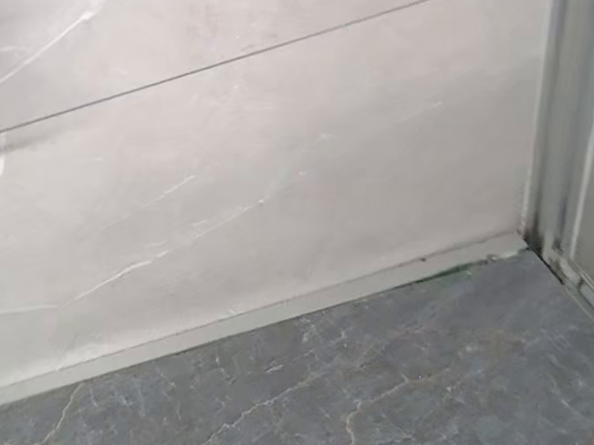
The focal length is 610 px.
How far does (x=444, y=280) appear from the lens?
1.868 ft

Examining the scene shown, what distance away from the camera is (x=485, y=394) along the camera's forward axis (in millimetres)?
482

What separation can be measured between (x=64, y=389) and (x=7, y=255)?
12.7 cm

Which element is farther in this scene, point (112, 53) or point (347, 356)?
point (347, 356)

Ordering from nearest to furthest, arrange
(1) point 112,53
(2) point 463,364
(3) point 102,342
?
(1) point 112,53
(2) point 463,364
(3) point 102,342

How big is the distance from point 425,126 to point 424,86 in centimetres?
3.6

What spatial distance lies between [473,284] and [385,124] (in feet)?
0.521

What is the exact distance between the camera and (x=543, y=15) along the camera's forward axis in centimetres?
49.4

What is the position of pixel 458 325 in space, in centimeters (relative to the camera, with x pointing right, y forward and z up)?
(13.1, 53.2, -8.0)

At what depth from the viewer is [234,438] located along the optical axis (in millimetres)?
477

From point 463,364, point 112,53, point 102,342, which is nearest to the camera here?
point 112,53

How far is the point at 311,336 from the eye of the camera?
1.772ft

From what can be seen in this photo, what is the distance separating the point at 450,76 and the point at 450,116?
35mm

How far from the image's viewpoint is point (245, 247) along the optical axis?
21.20 inches

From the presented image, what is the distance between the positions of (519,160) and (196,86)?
302mm

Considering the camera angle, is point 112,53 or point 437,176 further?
point 437,176

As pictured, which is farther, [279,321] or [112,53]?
[279,321]

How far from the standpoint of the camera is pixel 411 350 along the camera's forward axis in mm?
519

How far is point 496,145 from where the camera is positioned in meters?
0.556

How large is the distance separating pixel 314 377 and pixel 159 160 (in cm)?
20.7

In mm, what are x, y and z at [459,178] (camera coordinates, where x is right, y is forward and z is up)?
(140, 563, 37)

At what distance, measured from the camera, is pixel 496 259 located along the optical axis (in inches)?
22.94

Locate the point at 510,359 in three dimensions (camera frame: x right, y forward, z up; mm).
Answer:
(163, 503, -99)
